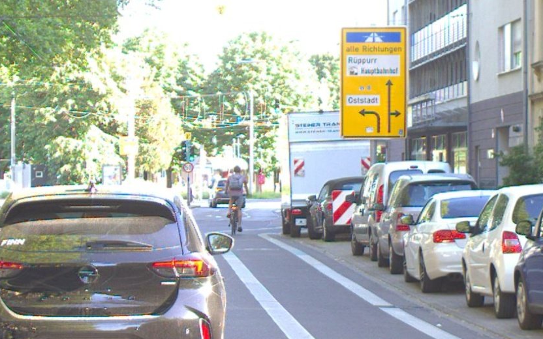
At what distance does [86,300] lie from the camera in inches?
520

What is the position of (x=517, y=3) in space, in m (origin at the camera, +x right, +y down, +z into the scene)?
(7.67, -5.15, 70.26)

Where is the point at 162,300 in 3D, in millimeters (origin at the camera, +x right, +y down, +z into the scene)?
(-639, 767, 13162)

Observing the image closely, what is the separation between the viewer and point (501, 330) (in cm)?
2300

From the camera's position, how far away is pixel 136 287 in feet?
43.3

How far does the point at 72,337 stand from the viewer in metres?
13.1

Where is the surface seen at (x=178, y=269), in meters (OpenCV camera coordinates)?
(-0.56, 0.59, 13.35)

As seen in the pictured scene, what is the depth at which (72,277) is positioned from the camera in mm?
13241

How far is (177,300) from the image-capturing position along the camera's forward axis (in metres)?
13.2

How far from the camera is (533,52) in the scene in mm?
67033

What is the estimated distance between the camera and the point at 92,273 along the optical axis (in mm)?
13205

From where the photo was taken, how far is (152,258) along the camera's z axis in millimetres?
13301
